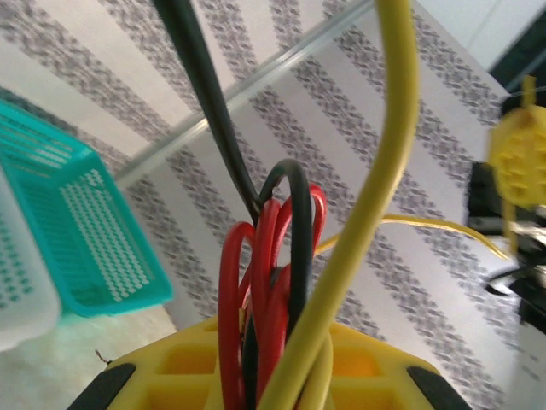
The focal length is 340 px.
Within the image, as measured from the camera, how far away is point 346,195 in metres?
0.803

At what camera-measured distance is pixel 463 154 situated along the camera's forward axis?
30.22 inches

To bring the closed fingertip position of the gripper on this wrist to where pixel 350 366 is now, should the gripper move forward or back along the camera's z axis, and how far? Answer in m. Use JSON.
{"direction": "back", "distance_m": 0.022}

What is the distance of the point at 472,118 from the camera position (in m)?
0.775

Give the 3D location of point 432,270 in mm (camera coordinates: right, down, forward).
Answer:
(370, 140, 749)

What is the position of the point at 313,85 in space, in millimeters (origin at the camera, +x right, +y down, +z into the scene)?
(118, -310, 854)

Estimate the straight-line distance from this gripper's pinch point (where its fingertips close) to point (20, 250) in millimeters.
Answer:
367

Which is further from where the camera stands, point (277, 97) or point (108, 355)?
point (277, 97)

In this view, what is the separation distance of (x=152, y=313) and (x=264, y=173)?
41.0cm

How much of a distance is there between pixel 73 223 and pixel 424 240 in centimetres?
73.3

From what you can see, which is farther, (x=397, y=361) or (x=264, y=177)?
(x=264, y=177)

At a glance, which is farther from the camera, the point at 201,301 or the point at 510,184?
the point at 201,301

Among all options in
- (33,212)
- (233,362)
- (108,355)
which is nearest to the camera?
(233,362)

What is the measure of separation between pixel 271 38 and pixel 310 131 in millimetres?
236

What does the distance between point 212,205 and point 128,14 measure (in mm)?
448

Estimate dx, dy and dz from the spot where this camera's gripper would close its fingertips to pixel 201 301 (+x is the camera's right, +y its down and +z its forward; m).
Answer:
(-0.161, 0.193, 0.726)

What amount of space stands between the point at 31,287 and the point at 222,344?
36.0 centimetres

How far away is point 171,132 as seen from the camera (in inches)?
34.08

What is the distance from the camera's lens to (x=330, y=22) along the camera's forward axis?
2.770 ft

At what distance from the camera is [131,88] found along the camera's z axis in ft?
2.197

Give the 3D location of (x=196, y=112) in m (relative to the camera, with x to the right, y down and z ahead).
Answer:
(-0.181, -0.244, 0.859)

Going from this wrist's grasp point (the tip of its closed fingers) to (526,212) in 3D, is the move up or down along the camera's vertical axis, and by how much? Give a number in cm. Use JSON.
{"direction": "up", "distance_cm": 3.1}

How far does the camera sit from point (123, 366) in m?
0.064

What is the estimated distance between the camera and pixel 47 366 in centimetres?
41.0

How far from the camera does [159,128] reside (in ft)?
2.724

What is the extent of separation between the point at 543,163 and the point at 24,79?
662 millimetres

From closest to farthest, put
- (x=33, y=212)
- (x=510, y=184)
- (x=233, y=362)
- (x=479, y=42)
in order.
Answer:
(x=233, y=362)
(x=510, y=184)
(x=33, y=212)
(x=479, y=42)
